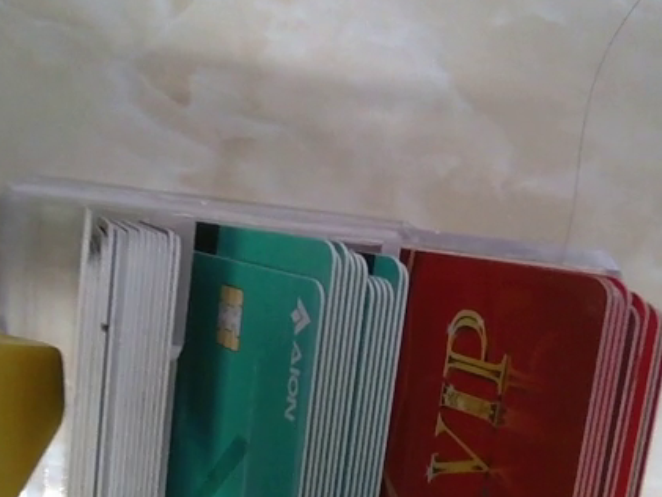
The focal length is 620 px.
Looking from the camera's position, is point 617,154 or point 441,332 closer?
point 441,332

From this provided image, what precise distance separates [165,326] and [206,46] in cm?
8.0

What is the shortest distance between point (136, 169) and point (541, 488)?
11.5 cm

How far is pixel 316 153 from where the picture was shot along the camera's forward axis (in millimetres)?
153

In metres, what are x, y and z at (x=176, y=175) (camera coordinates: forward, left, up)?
(0.152, 0.037, 0.017)

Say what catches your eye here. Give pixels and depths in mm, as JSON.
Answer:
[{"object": "credit cards", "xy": [313, 439], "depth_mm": 85}]

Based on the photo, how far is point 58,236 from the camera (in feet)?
0.497

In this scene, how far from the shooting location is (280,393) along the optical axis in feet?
0.293

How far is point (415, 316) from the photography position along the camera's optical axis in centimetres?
10.2

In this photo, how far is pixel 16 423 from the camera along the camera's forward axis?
0.096 meters

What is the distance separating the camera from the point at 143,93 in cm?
15.1

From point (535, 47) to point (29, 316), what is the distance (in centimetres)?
14.0

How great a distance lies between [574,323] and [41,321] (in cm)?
12.5

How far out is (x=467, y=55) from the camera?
0.501 feet

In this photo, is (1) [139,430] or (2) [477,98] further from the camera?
(2) [477,98]

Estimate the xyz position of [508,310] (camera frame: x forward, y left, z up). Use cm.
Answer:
(9.0, -2.6, -0.9)

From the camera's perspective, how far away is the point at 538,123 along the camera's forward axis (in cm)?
15.4
